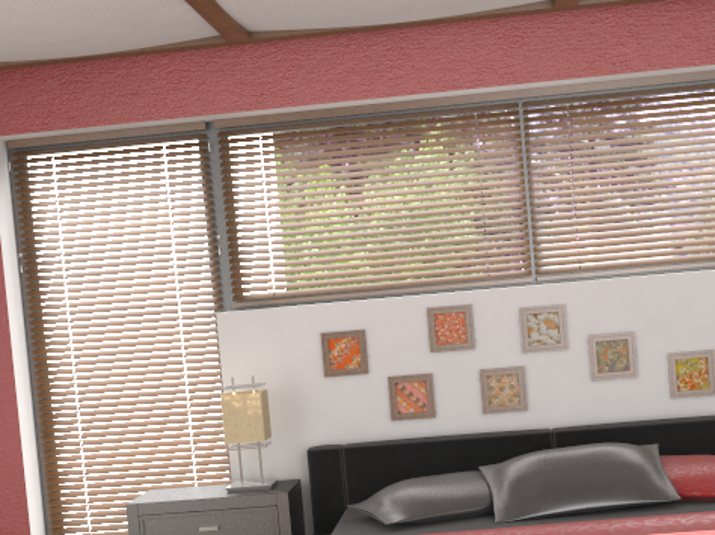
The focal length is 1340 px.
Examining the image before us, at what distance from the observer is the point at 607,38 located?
19.7 feet

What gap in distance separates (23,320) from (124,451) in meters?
0.80

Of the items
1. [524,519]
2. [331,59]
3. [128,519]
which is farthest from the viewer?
[331,59]

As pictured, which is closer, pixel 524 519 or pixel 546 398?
pixel 524 519

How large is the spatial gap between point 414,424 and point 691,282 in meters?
1.37

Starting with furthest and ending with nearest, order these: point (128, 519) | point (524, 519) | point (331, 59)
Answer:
point (331, 59) > point (128, 519) > point (524, 519)

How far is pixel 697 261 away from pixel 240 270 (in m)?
2.12

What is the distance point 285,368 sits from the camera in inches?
237

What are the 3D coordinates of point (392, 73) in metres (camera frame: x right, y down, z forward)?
(0.16, -0.87, 6.10)

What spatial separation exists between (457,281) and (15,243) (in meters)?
2.13

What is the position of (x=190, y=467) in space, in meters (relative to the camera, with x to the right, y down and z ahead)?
(-0.80, 0.96, 6.36)

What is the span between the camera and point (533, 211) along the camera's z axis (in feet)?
20.4

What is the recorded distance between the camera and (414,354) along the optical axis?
598cm

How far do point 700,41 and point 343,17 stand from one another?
166cm

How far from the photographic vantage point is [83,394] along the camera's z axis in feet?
21.0

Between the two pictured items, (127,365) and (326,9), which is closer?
(326,9)

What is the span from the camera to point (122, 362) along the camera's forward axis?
644 cm

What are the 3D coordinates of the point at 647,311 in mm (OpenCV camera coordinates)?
(1278, 194, 5887)

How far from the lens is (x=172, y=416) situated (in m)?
6.34

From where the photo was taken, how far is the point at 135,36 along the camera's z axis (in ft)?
18.1

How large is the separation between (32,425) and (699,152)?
11.2 ft

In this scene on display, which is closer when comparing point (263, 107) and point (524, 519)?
point (524, 519)

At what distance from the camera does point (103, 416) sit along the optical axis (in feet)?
21.0
